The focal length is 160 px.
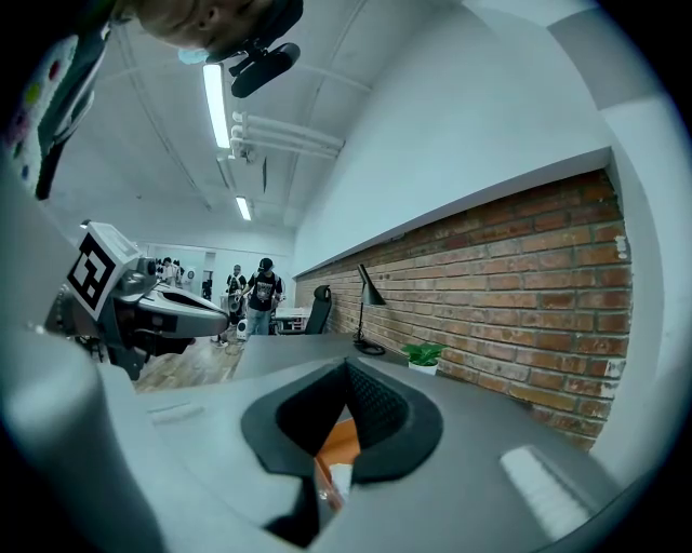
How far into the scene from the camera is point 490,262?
1.584ft

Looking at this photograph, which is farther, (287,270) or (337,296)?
(287,270)

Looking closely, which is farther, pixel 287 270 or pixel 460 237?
pixel 287 270

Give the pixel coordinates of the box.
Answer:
(341, 440)

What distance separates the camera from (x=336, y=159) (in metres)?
1.851

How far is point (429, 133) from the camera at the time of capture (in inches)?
22.18

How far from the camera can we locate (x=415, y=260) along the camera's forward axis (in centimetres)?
84.0

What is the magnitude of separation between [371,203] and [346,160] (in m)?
0.910

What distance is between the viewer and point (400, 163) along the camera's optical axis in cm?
76.2

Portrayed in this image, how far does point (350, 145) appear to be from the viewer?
1468mm

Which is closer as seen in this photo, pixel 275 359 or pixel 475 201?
pixel 475 201

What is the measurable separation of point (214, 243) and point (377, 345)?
5.639 meters

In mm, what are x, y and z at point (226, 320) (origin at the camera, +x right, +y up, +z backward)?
(-146, -55, -174)

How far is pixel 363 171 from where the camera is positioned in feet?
3.811

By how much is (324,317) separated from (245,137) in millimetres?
2340

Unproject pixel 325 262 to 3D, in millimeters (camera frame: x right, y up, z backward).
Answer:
(-228, 162, -2048)

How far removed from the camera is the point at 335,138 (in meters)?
1.627

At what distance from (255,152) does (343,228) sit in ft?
6.648
